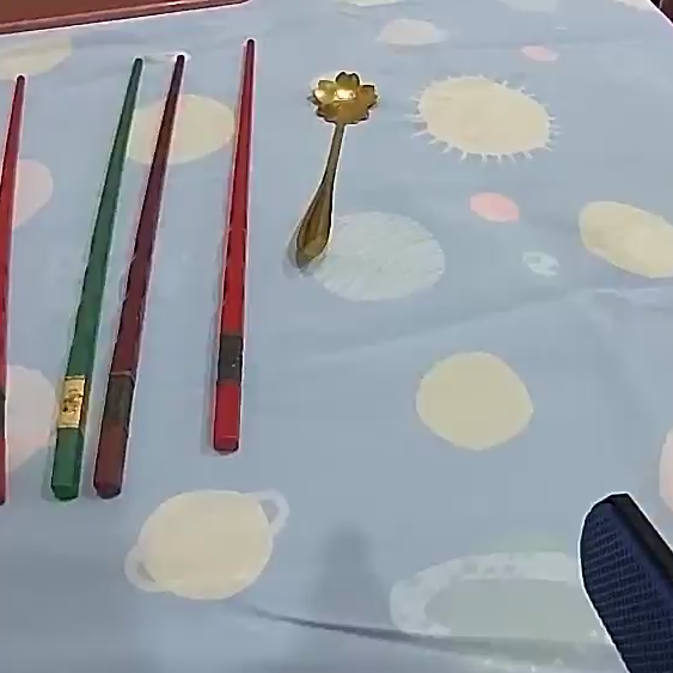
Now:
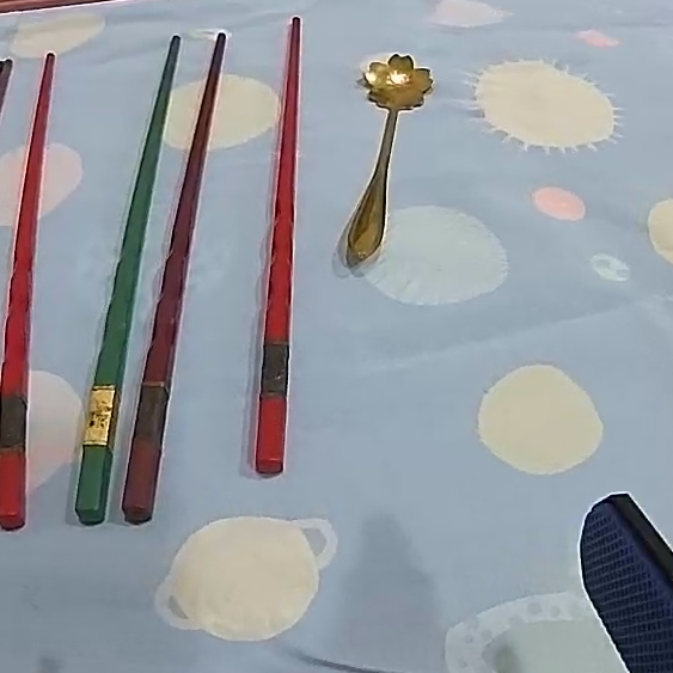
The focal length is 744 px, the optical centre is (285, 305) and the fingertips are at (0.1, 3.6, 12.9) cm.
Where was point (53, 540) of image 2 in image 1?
[31, 514]
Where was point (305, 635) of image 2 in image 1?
[261, 593]
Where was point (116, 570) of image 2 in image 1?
[89, 540]
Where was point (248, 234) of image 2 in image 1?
[205, 240]
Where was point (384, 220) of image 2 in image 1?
[330, 225]
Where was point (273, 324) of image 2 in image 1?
[228, 319]
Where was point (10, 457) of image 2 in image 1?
out of view
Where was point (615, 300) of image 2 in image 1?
[546, 293]
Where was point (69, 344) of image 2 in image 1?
[43, 341]
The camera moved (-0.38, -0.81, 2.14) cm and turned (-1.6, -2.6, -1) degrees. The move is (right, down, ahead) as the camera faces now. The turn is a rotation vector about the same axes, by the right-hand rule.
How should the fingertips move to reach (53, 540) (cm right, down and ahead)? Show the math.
Match in image 1: (31, 514)
Lens distortion: large, but it mostly cancels out here
Without the rotation = (31, 514) rotated by (1.6, 2.6, 1) degrees = (67, 485)
Parallax in y = 485 - 540 = -55 px
Pixels from centre = 485 - 305 = 180 px
Depth = (focal length · move down - pixels from centre · move ahead) / parallax = (744 · (-0.81) - 180 · 2.14) / (-55) = (-602.64 - 385.2) / (-55) = -987.84 / (-55) = 18.0 cm
Right of the camera ≈ -6.0 cm
Down from the camera ≈ 6.1 cm
From the fingertips = (right, down, depth) - fingertips = (-6.0, 6.1, 18.0) - (0.1, 3.6, 12.9) = (-6.1, 2.5, 5.1) cm
Between the fingers? no
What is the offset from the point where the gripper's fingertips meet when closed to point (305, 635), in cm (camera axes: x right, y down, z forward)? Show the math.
Match in image 1: (261, 593)
Lens distortion: too large to triangulate
Estimated depth ≈ 16.0 cm
Right of the camera ≈ 0.5 cm
Down from the camera ≈ 7.6 cm
From the fingertips = (right, down, depth) - fingertips = (0.5, 7.6, 16.0) - (0.1, 3.6, 12.9) = (0.4, 4.0, 3.1) cm
Between the fingers? no
